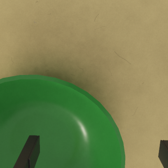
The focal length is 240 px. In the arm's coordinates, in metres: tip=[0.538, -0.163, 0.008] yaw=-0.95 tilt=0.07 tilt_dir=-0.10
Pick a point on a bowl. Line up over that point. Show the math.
Bowl: at (23, 113)
Where the gripper would land: (93, 118)
Gap right in the picture ≈ -0.060 m
Gap up in the picture ≈ -0.003 m
Picture right, in the arm's axes = (cos(yaw), sin(yaw)) = (cos(-0.95), sin(-0.95)) = (0.582, -0.813)
Picture up, in the arm's axes = (-sin(yaw), cos(yaw)) = (0.813, 0.582)
Move = gap right × picture right + gap up × picture up = -0.060 × (0.582, -0.813) + (-0.003) × (0.813, 0.582) = (-0.037, 0.047) m
Target = tip + move = (0.538, -0.163) + (-0.037, 0.047) = (0.501, -0.116) m
Length of the move = √((-0.037)² + 0.047²) = 0.060 m
Lined up to begin with (within 0.02 m)? 0.060 ≥ 0.02, so no
